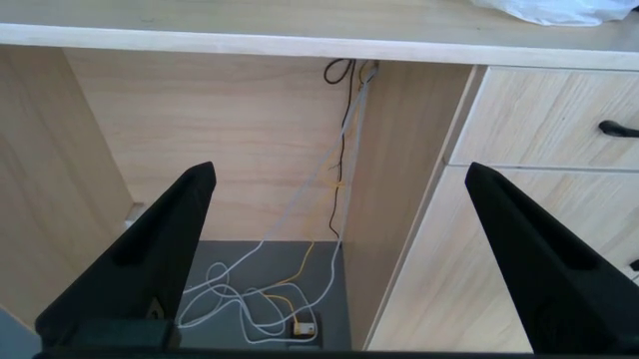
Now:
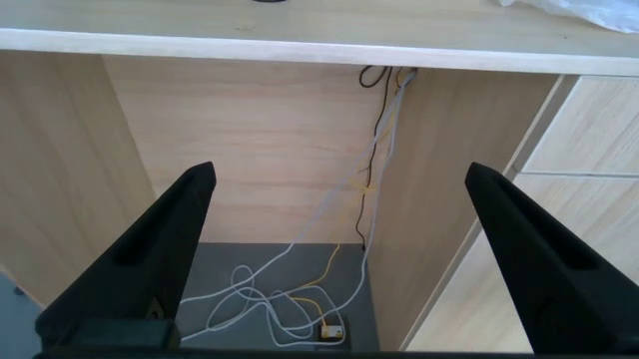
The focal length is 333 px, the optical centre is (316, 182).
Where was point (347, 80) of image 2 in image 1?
[312, 76]
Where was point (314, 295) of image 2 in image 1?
[287, 292]
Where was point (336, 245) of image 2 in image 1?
[311, 243]
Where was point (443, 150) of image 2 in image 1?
[395, 145]
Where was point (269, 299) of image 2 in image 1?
[242, 296]
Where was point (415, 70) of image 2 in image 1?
[376, 65]
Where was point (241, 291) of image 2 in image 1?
[215, 288]
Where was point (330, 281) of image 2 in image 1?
[305, 279]
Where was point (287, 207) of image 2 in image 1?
[261, 205]
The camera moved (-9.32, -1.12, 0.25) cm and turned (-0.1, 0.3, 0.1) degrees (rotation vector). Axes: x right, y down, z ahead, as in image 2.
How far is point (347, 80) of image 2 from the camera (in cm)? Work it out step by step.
Match in image 1: (312, 76)
Lens distortion: small
Without the rotation = (312, 76) rotated by (0.1, -0.3, -0.1) degrees = (310, 75)
Parallax in x = 310 − 347 = -37 px
Pixels from centre = 310 − 316 = -6 px
Depth = (focal length × move right − pixels from centre × move ahead) / parallax = (333 × (-9.32) − (-6) × 0.25) / (-37) = (-3103.56 − (-1.5)) / (-37) = -3102.06 / (-37) = 83.8 cm
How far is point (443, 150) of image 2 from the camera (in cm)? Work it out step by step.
Match in image 1: (395, 145)
Lens distortion: small
Without the rotation = (395, 145) rotated by (0.1, -0.3, -0.1) degrees = (393, 144)
Parallax in x = 393 − 443 = -50 px
Pixels from centre = 393 − 316 = 77 px
Depth = (focal length × move right − pixels from centre × move ahead) / parallax = (333 × (-9.32) − 77 × 0.25) / (-50) = (-3103.56 − 19.25) / (-50) = -3122.81 / (-50) = 62.5 cm
